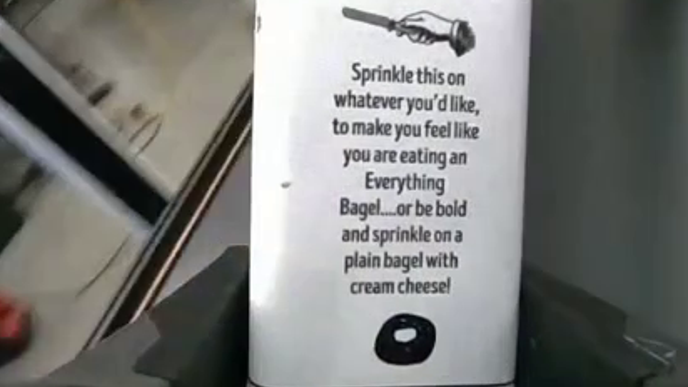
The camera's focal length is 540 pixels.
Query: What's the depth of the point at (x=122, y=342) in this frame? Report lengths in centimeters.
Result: It's about 6.6 cm away.
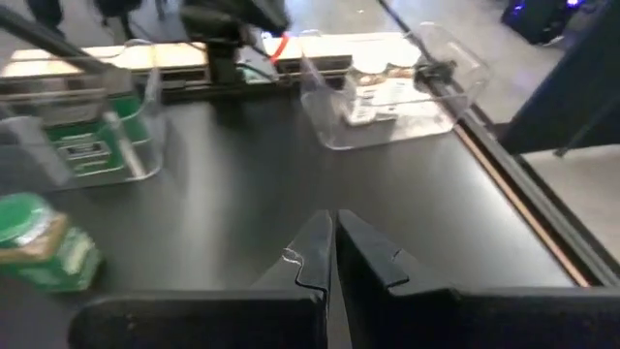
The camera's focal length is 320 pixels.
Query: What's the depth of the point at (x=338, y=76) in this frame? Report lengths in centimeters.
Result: It's about 56.8 cm away.
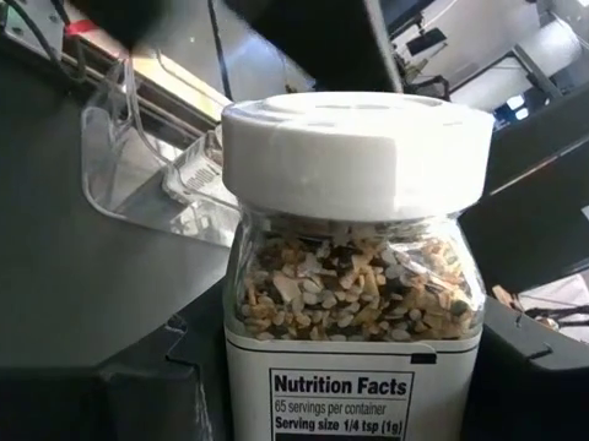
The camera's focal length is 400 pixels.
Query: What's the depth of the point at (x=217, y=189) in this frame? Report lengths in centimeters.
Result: It's about 48.0 cm away.
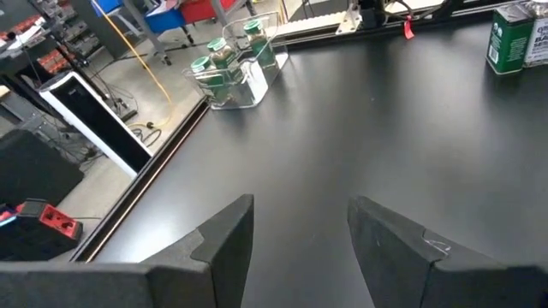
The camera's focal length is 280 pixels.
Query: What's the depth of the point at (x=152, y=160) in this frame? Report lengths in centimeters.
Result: It's about 58.8 cm away.
